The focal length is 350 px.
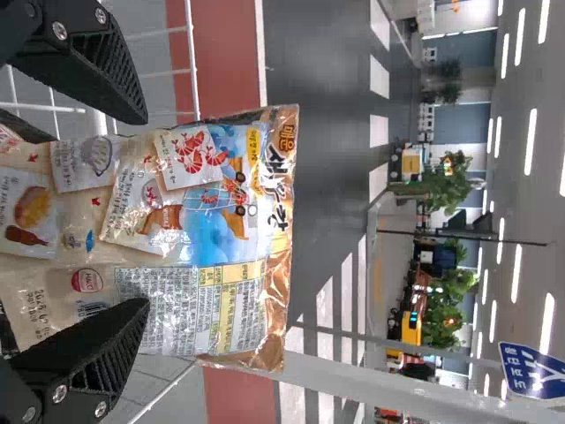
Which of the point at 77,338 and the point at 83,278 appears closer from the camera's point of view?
the point at 77,338

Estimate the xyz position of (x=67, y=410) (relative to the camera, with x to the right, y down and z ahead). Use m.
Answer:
(-0.063, 0.058, 0.100)

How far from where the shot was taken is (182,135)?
0.183 m

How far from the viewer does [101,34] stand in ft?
0.382

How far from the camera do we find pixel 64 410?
0.324 feet

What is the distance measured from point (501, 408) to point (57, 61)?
0.825ft

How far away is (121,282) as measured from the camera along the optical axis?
16.5 cm

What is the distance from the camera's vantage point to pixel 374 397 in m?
0.206

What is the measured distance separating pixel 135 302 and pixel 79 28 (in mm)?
108

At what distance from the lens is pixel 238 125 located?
19.7 cm

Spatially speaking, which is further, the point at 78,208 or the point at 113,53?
the point at 78,208

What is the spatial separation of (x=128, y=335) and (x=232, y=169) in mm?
96

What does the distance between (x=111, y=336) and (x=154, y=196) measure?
0.073m

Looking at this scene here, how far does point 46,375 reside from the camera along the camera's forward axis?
0.319 feet

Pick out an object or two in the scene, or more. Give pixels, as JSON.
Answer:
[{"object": "snack bag", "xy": [195, 222]}]

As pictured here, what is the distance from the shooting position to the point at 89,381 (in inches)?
4.53

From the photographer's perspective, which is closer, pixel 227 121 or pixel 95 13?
pixel 95 13

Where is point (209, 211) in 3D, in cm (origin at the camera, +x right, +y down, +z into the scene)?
(-4.0, 0.1, 18.2)
